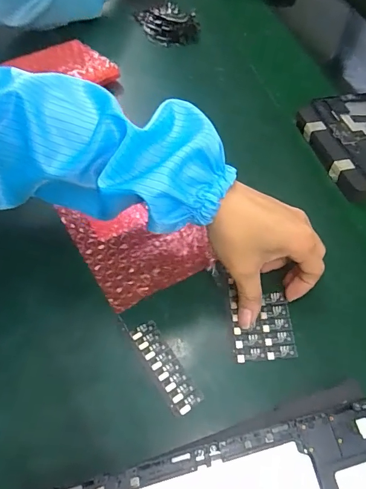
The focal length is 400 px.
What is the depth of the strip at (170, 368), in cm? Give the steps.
Opposite edges: (137, 326), (191, 409)
True size ≈ 7.8 cm
Size in the image = √((191 - 137)² + (409 - 326)²) = 99 px
Depth = focal length × true size / size in the image = 400 × 7.8 / 99 = 31.5 cm
